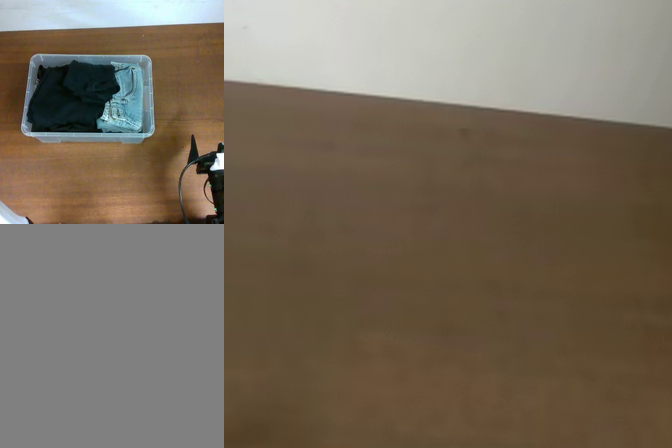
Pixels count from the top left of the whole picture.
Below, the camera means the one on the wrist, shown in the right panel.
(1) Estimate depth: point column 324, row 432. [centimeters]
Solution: Roughly 29.8cm
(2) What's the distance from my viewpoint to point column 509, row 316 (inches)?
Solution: Roughly 15.4in
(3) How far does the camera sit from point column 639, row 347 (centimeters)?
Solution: Roughly 39.0cm
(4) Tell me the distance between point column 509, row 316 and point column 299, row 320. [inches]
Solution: Roughly 4.6in
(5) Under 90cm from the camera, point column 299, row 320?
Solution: Yes
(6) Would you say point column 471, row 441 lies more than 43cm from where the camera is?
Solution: No
